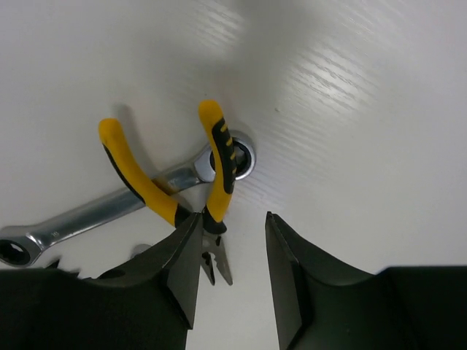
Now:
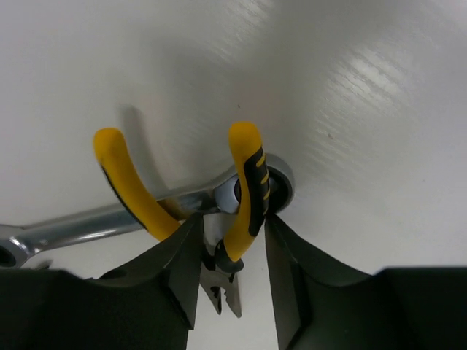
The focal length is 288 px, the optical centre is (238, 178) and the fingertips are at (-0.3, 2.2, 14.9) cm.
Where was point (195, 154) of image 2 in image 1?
[177, 138]
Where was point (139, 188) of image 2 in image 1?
[137, 168]
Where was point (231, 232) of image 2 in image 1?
[211, 195]
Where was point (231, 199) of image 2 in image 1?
[209, 169]
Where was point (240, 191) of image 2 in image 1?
[213, 158]
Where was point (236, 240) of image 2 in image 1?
[216, 201]
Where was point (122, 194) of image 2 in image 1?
[124, 172]
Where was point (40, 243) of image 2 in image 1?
[52, 235]
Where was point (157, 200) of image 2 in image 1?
[150, 179]
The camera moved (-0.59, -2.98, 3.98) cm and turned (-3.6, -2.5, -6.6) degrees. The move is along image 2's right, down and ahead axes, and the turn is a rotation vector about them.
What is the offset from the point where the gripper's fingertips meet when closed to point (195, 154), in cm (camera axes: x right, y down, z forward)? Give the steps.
Match in image 1: (177, 138)
Lens distortion: small
Without the rotation = (177, 138) rotated by (3.6, 2.5, 6.6) degrees = (195, 114)
Disparity in y = 114 - 154 = -40 px
Pixels from centre = 114 - 178 = -64 px
Depth = (focal length × move down - pixels from centre × move ahead) / disparity = (288 × (-2.98) - (-64) × 3.98) / (-40) = (-858.24 - (-254.72)) / (-40) = -603.52 / (-40) = 15.1 cm
Right of the camera = (x - centre x) × depth / focal length = (195 - 238) × 15.1 / 288 = -2.3 cm
Down from the camera = (y - centre y) × depth / focal length = (154 - 178) × 15.1 / 288 = -1.3 cm
Offset = (right, down, depth) - fingertips = (-2.3, -1.3, 15.1) - (-0.3, 2.2, 14.9) = (-2.0, -3.5, 0.2) cm
Between the fingers? no
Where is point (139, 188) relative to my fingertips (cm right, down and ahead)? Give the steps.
Match in image 1: (137, 168)
Lens distortion: small
Without the rotation = (137, 168) rotated by (3.6, 2.5, 6.6) degrees = (153, 139)
Disparity in y = 139 - 188 = -49 px
Pixels from centre = 139 - 178 = -39 px
Depth = (focal length × move down - pixels from centre × move ahead) / disparity = (288 × (-2.98) - (-39) × 3.98) / (-49) = (-858.24 - (-155.22)) / (-49) = -703.02 / (-49) = 14.3 cm
Right of the camera = (x - centre x) × depth / focal length = (139 - 238) × 14.3 / 288 = -4.9 cm
Down from the camera = (y - centre y) × depth / focal length = (188 - 178) × 14.3 / 288 = 0.5 cm
Offset = (right, down, depth) - fingertips = (-4.9, 0.5, 14.3) - (-0.3, 2.2, 14.9) = (-4.6, -1.7, -0.6) cm
Between the fingers? maybe
